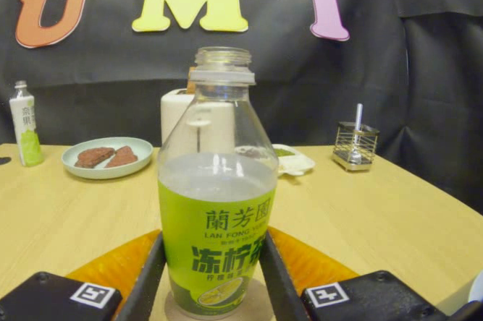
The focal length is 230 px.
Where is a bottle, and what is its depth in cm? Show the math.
Location: (216, 158)
Opposite edges: (158, 183), (276, 183)
Size in pixels = 276 − 158 = 118 px
Actual size ≈ 5.8 cm
Distance from the camera = focal length × actual size / size in pixels = 230 × 5.8 / 118 = 11.3 cm
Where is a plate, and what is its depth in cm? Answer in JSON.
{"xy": [142, 147], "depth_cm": 52.9}
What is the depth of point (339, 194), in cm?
36.1
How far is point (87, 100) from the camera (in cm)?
59.0
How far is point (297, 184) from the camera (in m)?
0.403
